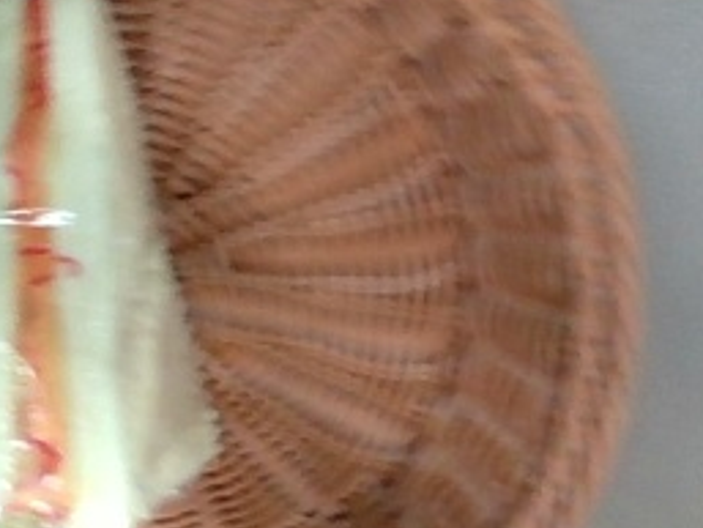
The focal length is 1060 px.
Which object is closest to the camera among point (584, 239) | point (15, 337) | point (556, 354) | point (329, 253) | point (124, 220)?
point (15, 337)

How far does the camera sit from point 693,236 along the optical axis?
1.067 ft

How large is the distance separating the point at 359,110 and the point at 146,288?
0.085 meters

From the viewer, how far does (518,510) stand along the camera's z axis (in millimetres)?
301

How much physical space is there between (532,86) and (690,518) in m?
0.169

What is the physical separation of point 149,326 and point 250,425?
0.091m

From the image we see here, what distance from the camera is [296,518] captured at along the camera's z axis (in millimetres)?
342

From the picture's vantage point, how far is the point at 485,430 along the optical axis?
313 mm

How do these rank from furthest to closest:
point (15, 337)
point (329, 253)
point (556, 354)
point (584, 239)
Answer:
point (329, 253)
point (556, 354)
point (584, 239)
point (15, 337)

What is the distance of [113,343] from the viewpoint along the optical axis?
23.2cm

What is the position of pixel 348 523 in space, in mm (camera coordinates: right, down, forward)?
(-2, 80, 339)

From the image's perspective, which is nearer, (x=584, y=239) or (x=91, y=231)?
(x=91, y=231)

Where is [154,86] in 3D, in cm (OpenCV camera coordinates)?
(-5.6, -5.1, 29.6)

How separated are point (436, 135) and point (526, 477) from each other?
0.097m

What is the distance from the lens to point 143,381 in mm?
240

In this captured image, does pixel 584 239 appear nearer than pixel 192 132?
Yes

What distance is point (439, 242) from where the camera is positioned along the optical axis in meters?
0.316

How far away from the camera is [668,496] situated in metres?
0.353

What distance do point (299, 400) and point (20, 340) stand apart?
12.2 centimetres

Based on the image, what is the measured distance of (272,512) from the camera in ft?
1.120

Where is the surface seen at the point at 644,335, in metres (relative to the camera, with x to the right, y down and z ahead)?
(0.088, 0.021, 0.335)

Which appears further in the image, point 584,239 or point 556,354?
point 556,354
